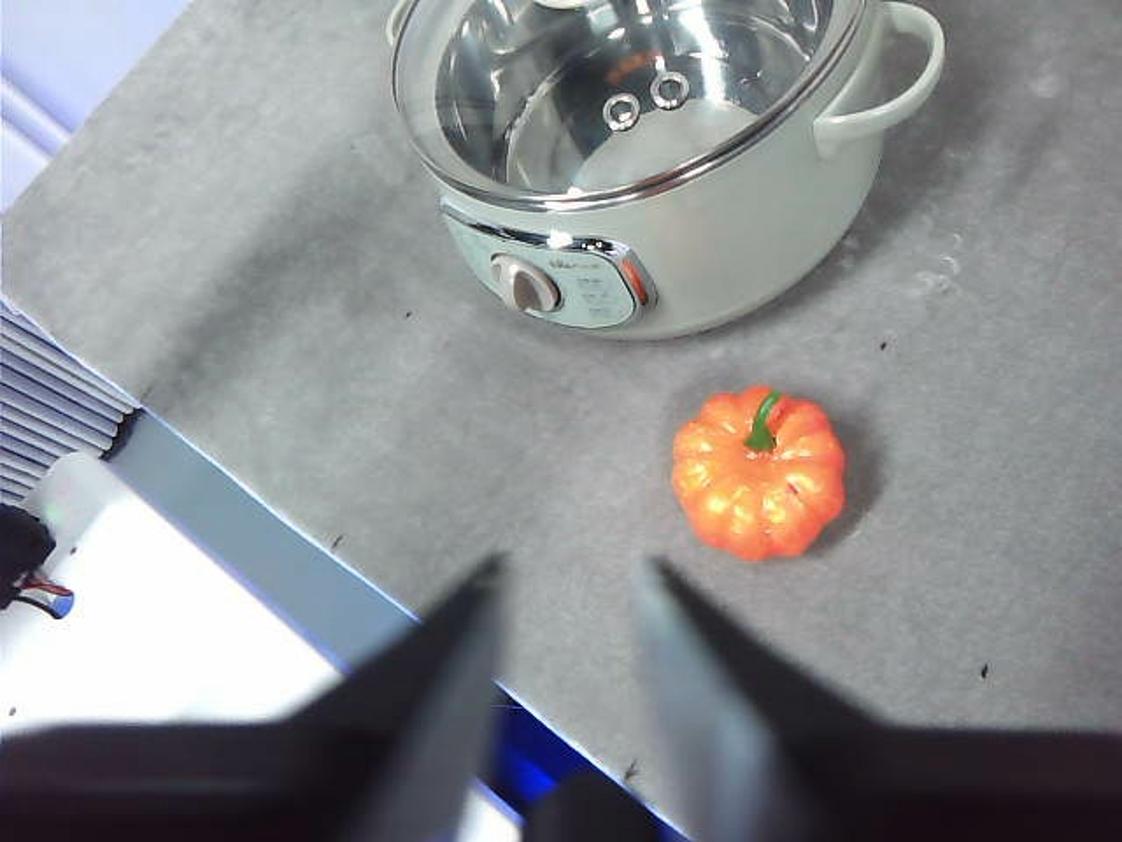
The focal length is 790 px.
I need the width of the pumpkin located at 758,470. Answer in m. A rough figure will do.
0.08 m

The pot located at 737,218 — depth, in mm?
358 mm

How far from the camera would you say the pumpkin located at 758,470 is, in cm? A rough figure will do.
35 cm

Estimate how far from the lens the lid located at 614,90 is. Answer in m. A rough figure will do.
0.51 m

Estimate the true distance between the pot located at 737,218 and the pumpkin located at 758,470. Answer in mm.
115 mm

